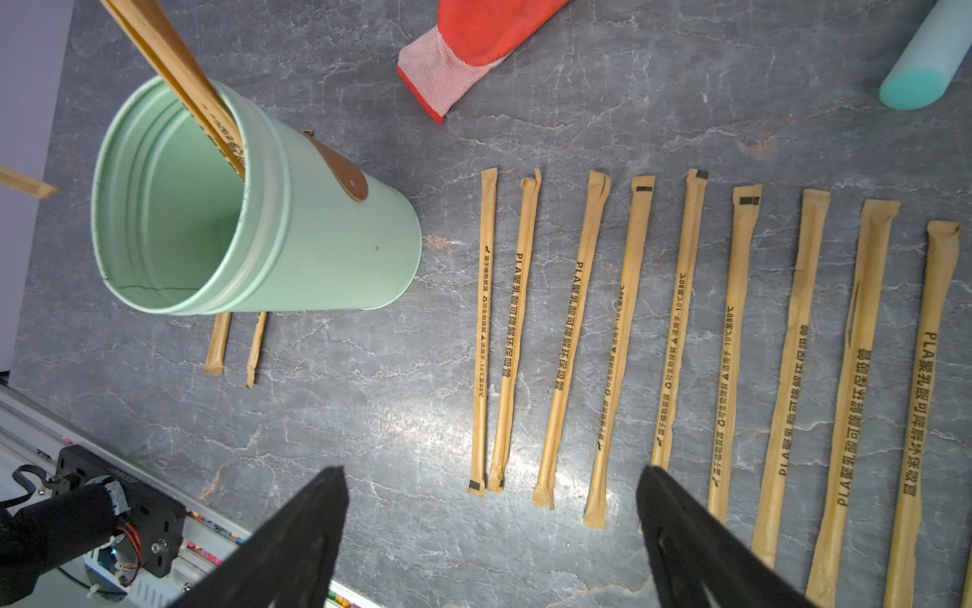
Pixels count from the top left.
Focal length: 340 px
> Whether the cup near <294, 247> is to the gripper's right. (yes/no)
no
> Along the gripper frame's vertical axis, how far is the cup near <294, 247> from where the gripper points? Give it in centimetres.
3.3 cm up
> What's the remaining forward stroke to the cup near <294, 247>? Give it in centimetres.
about 9.7 cm
